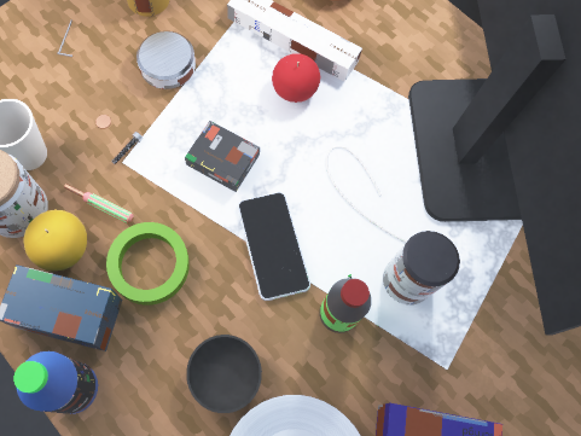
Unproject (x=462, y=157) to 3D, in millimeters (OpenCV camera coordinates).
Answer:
(237, -85, 897)

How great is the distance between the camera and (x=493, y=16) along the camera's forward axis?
83.2cm

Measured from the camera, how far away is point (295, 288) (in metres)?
0.84

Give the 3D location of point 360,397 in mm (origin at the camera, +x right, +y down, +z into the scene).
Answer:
(86, 222, 815)

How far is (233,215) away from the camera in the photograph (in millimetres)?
876

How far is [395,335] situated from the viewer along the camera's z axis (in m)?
0.84

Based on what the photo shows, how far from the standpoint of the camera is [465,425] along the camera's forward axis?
0.75 metres

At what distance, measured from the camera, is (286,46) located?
0.95 meters

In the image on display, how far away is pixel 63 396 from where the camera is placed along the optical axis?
668 millimetres

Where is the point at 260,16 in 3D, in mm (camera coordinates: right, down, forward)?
(-45, -304, 937)

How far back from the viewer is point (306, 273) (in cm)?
85.0

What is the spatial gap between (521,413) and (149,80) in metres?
0.67

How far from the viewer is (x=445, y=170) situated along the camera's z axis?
0.91 meters
